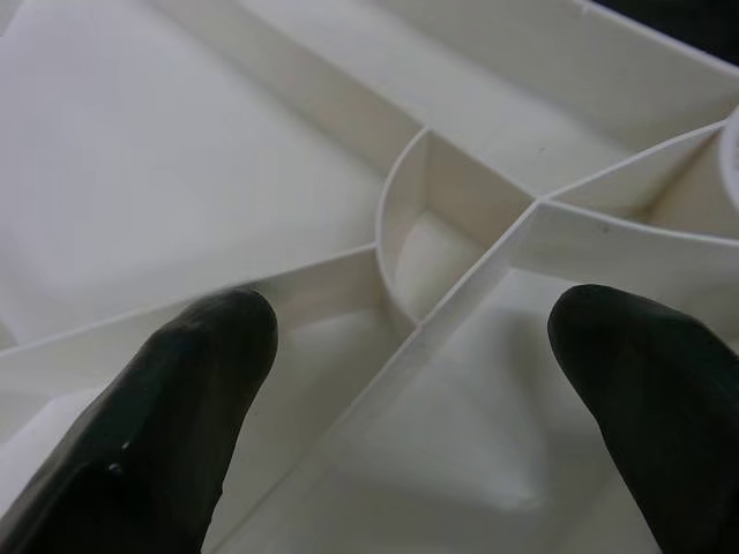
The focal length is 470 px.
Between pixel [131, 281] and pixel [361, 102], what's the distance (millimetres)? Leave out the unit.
88
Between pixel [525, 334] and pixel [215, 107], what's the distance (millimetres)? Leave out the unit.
130
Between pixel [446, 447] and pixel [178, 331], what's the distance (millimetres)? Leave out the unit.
64
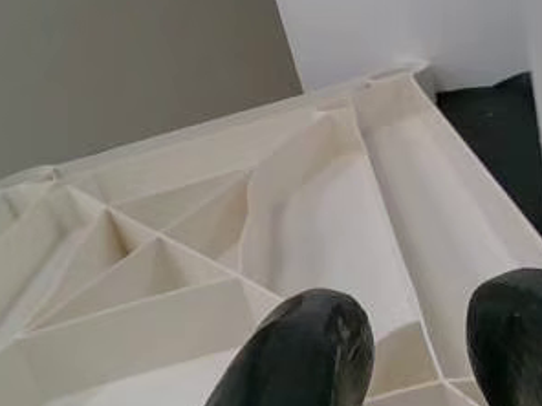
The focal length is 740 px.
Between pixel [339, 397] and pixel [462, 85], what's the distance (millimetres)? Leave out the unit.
522
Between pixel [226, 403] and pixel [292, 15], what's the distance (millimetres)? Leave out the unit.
599
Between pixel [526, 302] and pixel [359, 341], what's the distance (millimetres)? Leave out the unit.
20
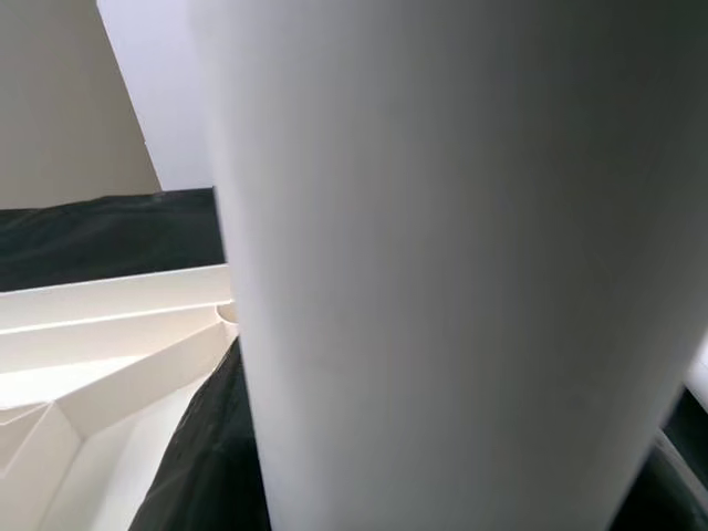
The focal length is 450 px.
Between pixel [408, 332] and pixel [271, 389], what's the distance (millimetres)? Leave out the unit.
24
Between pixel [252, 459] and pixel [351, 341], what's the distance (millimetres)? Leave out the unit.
28
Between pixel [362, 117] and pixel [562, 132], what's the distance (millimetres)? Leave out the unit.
20
